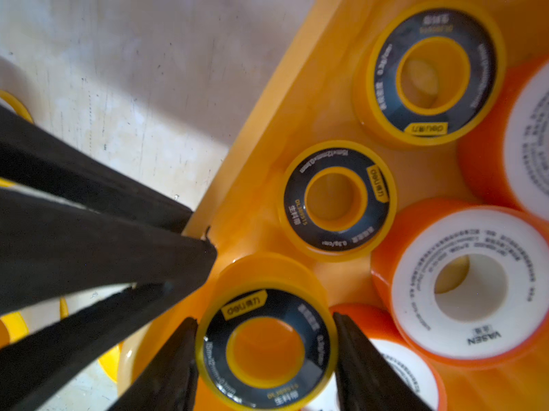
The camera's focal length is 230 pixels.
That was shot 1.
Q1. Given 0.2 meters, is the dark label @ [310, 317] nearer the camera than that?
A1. yes

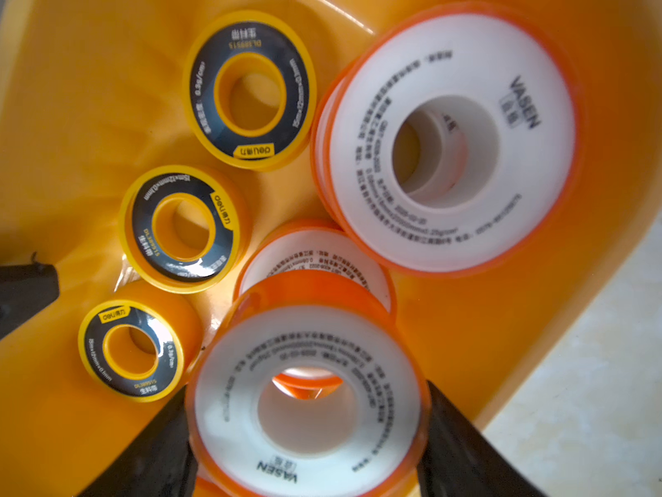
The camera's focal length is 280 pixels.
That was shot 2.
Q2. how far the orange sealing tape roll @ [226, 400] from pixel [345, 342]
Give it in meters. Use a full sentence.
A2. The actual distance between the orange sealing tape roll @ [226, 400] and pixel [345, 342] is close to 0.04 meters.

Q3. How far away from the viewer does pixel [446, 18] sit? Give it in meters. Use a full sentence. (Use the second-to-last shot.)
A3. Relative to the camera, pixel [446, 18] sits at a depth of 0.09 meters.

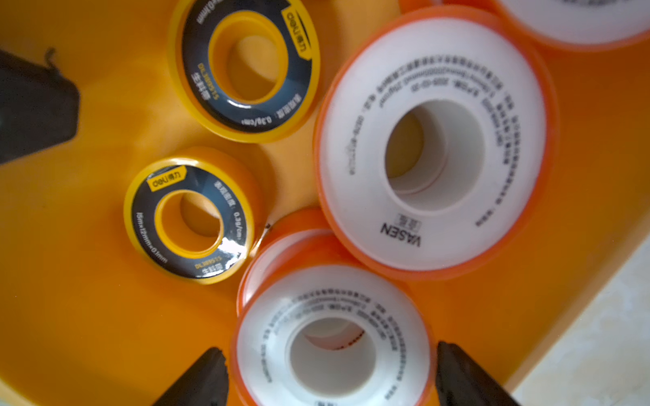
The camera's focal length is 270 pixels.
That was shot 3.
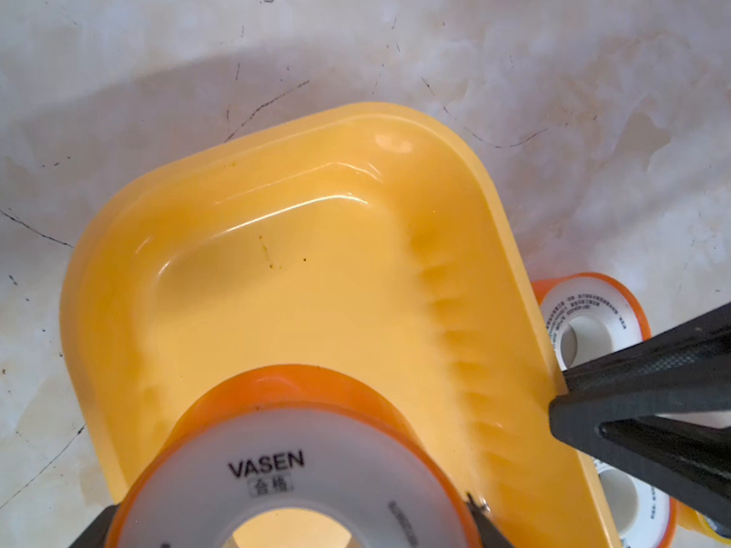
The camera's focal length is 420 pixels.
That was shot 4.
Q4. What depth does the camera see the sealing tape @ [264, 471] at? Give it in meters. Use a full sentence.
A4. By my estimate, the sealing tape @ [264, 471] is 0.06 meters from the camera.

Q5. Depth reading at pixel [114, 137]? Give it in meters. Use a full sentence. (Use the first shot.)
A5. The camera sees pixel [114, 137] at a depth of 0.14 meters.

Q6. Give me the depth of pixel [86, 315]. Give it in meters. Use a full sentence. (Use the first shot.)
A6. Looking through the camera, pixel [86, 315] is about 0.06 meters away.

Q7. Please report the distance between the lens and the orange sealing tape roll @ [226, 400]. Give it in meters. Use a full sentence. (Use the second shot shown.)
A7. Measured from the camera, the orange sealing tape roll @ [226, 400] is 0.09 meters away.

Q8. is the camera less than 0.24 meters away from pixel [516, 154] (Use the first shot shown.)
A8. yes

